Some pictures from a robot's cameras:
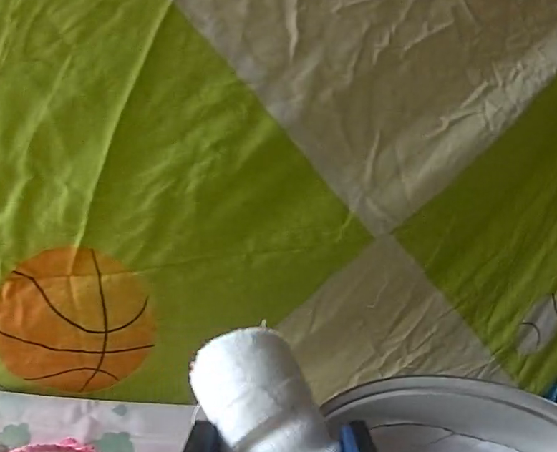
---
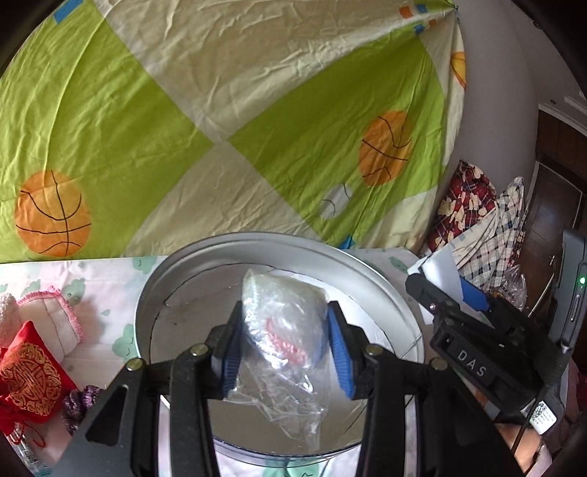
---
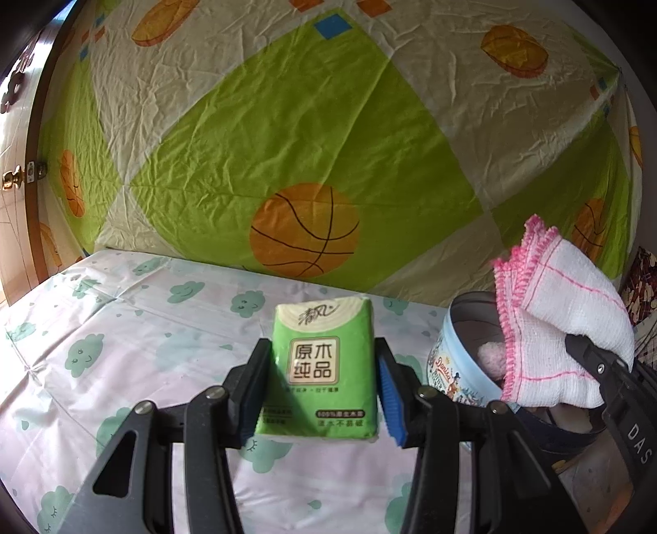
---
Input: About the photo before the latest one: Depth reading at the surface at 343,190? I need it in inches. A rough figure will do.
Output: 15 inches
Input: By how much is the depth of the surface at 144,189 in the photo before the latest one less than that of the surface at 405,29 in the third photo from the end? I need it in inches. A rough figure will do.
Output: 3 inches
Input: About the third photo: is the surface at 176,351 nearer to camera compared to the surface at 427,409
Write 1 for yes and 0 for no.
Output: 0
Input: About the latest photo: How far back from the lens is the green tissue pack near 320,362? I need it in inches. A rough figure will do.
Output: 4 inches
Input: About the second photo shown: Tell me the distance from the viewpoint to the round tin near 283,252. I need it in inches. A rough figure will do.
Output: 13 inches
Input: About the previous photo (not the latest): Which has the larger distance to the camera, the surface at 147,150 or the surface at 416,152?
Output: The surface at 416,152
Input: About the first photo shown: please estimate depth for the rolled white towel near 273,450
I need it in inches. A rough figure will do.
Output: 4 inches
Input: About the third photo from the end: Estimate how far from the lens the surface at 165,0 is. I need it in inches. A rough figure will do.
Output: 11 inches
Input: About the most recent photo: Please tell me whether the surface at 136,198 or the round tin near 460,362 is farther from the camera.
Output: The surface at 136,198
